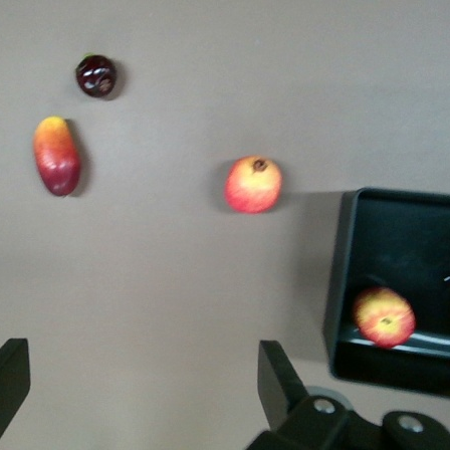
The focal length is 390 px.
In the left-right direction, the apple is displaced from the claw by 11.3 inches to the right.
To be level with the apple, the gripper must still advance 12.7 inches.
